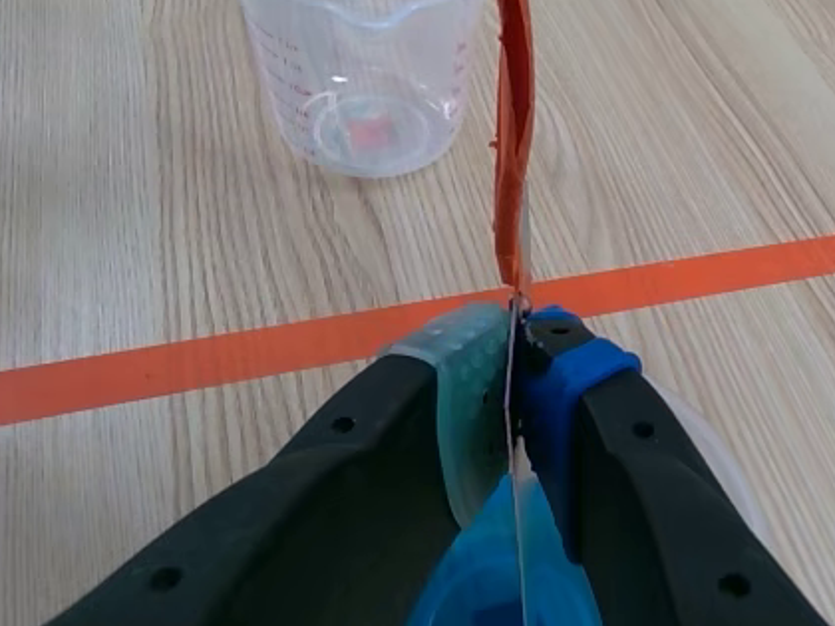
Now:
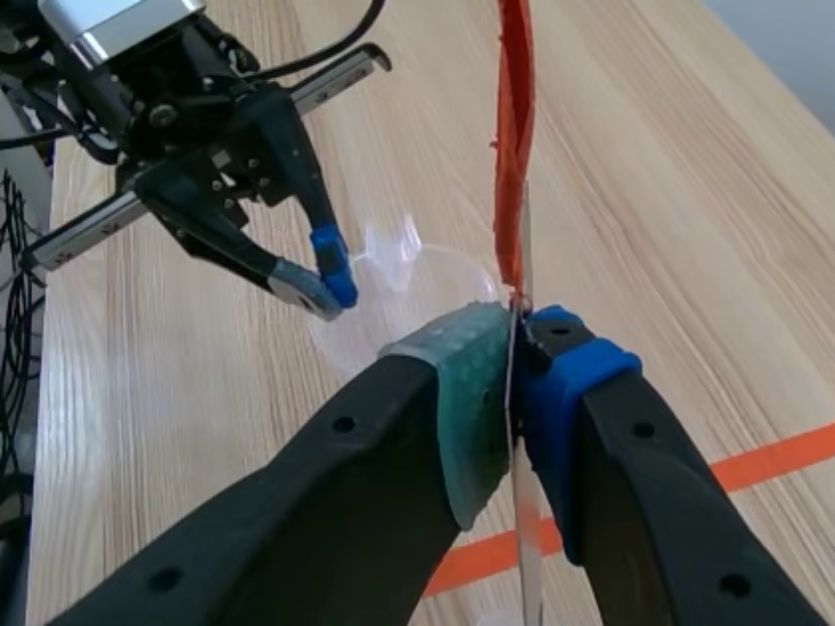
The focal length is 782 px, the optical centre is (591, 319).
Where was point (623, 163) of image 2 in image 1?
out of view
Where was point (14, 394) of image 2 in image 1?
out of view
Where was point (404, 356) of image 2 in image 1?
on the gripper
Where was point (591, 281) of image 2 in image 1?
[606, 29]
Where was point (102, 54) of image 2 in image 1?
out of view
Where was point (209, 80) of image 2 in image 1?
out of view
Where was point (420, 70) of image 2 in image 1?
out of view
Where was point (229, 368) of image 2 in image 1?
[103, 55]
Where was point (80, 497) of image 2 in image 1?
out of view
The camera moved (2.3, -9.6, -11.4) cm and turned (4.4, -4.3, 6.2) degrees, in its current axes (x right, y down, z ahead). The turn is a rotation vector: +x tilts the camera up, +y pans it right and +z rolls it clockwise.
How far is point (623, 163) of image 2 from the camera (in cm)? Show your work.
In image 1: out of view, so can't triangulate
Depth ~ 61.3 cm
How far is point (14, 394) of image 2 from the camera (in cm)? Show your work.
In image 1: out of view, so can't triangulate
Depth ~ 115.7 cm
